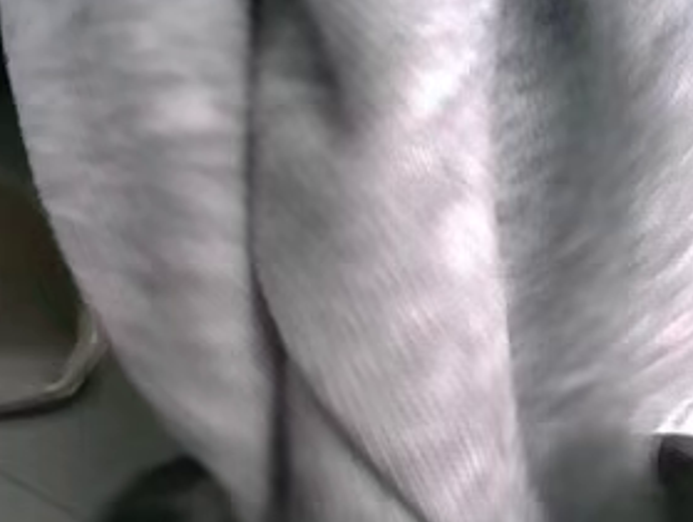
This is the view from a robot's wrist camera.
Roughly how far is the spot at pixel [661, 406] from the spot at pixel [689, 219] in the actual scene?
1.8cm
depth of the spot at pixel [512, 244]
About 9.2cm from the camera.
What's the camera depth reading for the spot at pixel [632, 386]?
Roughly 9.2cm.
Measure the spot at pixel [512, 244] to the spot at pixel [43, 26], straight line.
It's about 4.4cm.
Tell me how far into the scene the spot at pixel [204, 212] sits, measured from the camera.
8.2cm.
